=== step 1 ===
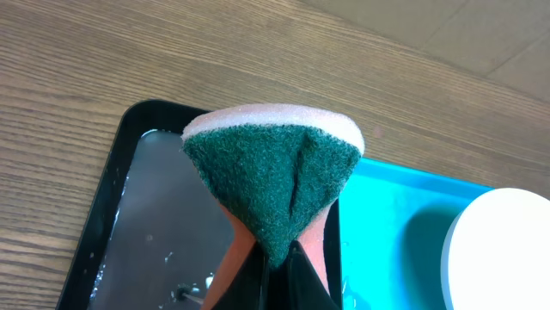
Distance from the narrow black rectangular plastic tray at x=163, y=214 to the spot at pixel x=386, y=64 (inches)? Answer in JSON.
{"result_in": 14.5}
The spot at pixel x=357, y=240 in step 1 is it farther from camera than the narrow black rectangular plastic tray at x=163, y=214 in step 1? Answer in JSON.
{"result": true}
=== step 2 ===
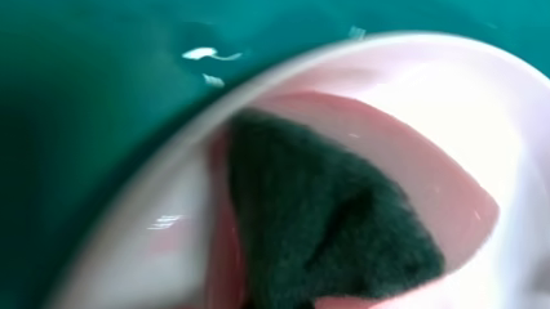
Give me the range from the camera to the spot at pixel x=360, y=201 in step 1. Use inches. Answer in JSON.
{"result_in": 11.8}
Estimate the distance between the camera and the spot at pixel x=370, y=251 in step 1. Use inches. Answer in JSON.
{"result_in": 11.0}
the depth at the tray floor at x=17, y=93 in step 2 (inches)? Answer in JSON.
{"result_in": 3.2}
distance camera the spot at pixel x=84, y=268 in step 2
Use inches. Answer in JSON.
{"result_in": 3.5}
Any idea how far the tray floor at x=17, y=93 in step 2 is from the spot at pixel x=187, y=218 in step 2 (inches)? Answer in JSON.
{"result_in": 1.7}
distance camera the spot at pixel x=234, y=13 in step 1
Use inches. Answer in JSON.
{"result_in": 14.2}
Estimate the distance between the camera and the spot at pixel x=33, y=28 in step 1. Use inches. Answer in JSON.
{"result_in": 10.5}
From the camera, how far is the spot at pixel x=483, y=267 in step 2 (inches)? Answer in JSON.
{"result_in": 5.4}
